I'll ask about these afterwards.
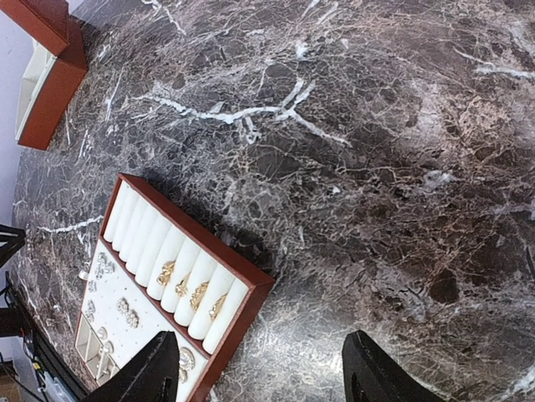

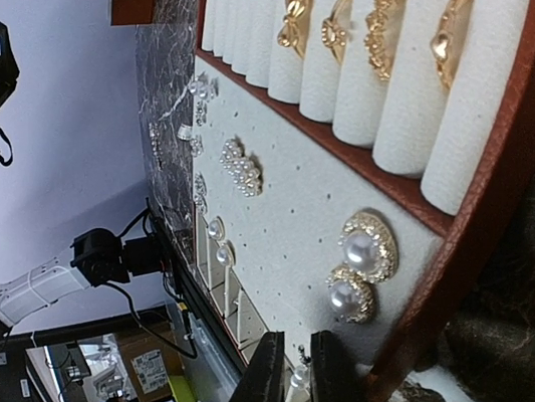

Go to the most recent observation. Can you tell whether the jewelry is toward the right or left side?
right
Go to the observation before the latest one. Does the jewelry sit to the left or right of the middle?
left
